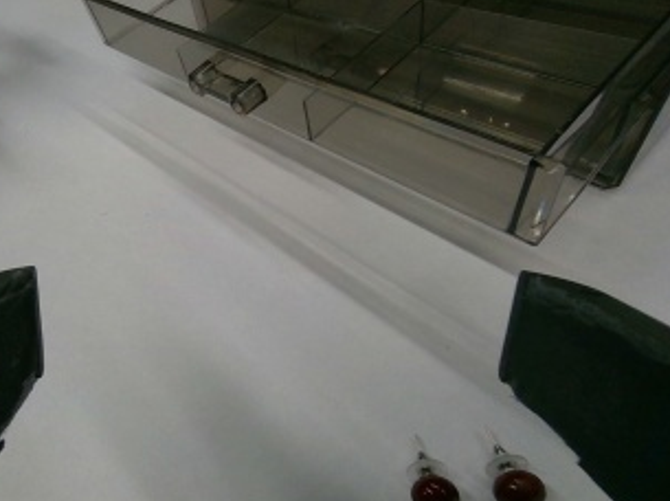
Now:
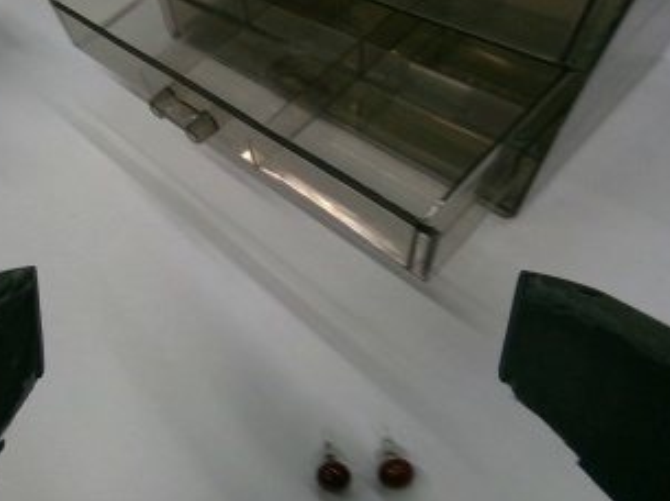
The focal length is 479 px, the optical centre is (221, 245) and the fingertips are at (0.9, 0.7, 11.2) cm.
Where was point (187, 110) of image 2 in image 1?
[231, 82]
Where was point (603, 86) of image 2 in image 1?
out of view
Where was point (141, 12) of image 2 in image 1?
[175, 8]
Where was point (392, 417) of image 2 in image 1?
[498, 420]
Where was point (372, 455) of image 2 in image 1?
[480, 468]
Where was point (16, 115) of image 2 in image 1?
[45, 124]
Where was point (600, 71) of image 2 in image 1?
out of view
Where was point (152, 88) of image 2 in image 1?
[189, 68]
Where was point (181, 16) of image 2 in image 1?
[213, 13]
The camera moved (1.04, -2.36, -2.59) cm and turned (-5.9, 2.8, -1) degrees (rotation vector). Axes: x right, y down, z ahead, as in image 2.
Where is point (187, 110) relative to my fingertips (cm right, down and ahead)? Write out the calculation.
Match in image 1: (231, 82)
Lens distortion: small
Without the rotation = (231, 82) rotated by (5.9, -2.8, 1) degrees = (211, 25)
Shift in y = 25 - 110 = -85 px
Pixels from centre = 25 - 245 = -220 px
Depth = (focal length * move down - pixels from centre * move ahead) / shift = (479 * (-2.36) - (-220) * (-2.59)) / (-85) = (-1130.44 - 569.8) / (-85) = -1700.24 / (-85) = 20.0 cm
Right of the camera = (x - centre x) * depth / focal length = (187 - 221) * 20.0 / 479 = -1.4 cm
Down from the camera = (y - centre y) * depth / focal length = (110 - 245) * 20.0 / 479 = -5.6 cm
Offset = (right, down, depth) - fingertips = (-1.4, -5.6, 20.0) - (0.9, 0.7, 11.2) = (-2.3, -6.3, 8.8) cm
Between the fingers? no
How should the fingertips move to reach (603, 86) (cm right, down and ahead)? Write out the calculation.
Match in image 1: out of view, so can't triangulate
Estimated depth ~ 16.5 cm
Right of the camera = (x - centre x) * depth / focal length = (603 - 221) * 16.5 / 479 = 13.2 cm
Down from the camera = (y - centre y) * depth / focal length = (86 - 245) * 16.5 / 479 = -5.5 cm
Offset = (right, down, depth) - fingertips = (13.2, -5.5, 16.5) - (0.9, 0.7, 11.2) = (12.3, -6.2, 5.3) cm
Between the fingers? no
